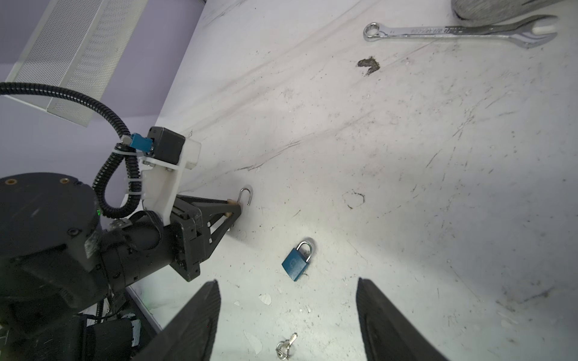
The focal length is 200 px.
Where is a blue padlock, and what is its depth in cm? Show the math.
Pixel: (295, 264)
Opposite edges: (287, 274), (311, 243)
Apparent span = sqrt((311 - 287)**2 + (274 - 243)**2) = 39 px
Actual span ~ 4.3 cm
Distance from the camera = focal length * actual span / apparent span = 200 * 4.3 / 39 = 22.1 cm
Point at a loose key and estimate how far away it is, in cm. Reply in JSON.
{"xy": [286, 345], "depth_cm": 22.0}
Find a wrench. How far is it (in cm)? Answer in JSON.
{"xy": [453, 31], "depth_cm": 22.2}
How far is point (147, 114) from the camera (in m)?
0.559
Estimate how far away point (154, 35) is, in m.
0.542
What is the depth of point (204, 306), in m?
0.079
